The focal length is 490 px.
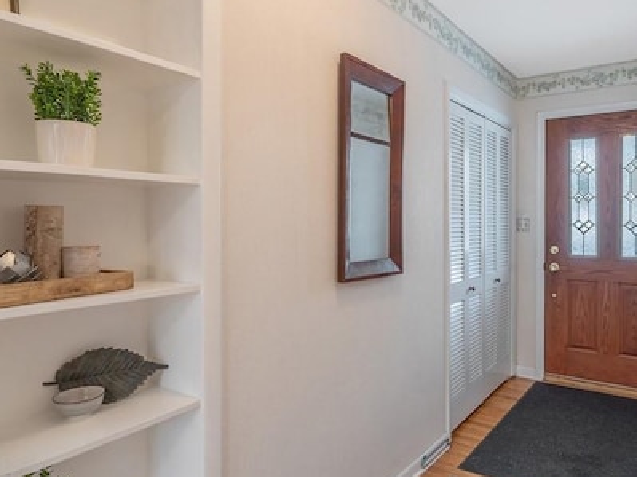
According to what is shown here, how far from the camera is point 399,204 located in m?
2.22

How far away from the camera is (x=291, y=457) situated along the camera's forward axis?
1.74 meters

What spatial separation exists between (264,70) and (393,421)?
1.64 meters

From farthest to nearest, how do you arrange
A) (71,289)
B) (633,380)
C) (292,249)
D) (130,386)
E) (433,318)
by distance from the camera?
(633,380) → (433,318) → (292,249) → (130,386) → (71,289)

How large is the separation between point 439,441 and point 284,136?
75.9 inches

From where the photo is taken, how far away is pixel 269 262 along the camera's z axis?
1632 mm

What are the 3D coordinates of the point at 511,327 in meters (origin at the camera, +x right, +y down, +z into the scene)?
(1.54, 0.71, 3.73)

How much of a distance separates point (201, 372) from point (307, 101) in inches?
38.1

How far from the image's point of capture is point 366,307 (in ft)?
6.83

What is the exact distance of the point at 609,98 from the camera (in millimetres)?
3274

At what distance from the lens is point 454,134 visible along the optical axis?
9.22 feet

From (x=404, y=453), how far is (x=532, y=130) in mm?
2605

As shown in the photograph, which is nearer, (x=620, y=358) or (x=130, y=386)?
(x=130, y=386)

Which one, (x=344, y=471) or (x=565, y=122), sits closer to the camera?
(x=344, y=471)

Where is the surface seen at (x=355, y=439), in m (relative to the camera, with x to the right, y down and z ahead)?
(0.16, 0.83, 2.04)

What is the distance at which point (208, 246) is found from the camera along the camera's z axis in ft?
4.45

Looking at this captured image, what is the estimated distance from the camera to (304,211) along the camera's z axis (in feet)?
5.79

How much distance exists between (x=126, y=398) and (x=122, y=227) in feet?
1.47

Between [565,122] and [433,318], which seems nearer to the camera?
[433,318]

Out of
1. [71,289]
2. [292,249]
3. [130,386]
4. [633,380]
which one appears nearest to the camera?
[71,289]

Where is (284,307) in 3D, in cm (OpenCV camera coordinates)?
(-10, 23, 170)

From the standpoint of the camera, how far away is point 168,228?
55.5 inches

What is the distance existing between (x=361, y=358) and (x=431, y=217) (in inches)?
35.1
